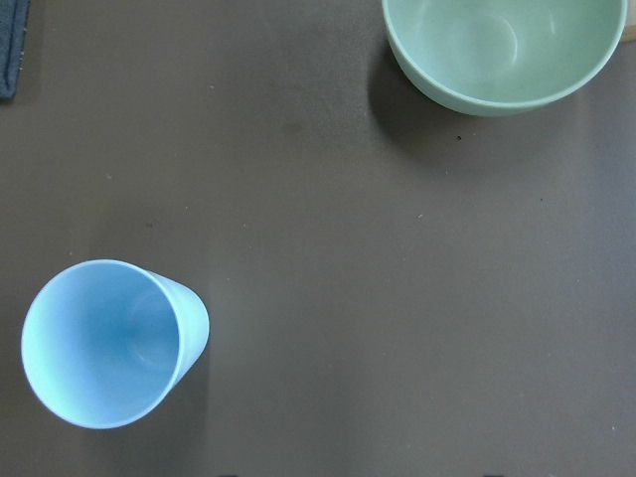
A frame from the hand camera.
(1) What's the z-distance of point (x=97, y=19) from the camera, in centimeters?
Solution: 32.5 cm
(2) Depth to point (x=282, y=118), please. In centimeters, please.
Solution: 31.0 cm
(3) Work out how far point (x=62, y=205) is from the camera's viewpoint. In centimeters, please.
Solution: 30.8 cm
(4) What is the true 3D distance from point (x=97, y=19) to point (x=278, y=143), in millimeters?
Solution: 160 mm
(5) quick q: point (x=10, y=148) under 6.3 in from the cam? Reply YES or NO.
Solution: NO
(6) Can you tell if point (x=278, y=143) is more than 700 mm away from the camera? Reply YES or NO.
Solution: NO
